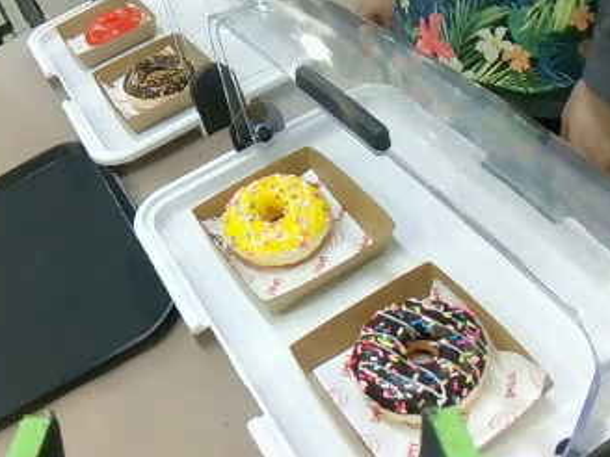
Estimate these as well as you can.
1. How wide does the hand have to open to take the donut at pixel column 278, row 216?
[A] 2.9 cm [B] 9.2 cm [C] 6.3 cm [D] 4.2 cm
B
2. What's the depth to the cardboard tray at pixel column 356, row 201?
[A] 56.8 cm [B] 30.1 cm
A
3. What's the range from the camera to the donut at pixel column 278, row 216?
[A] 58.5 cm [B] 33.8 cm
A
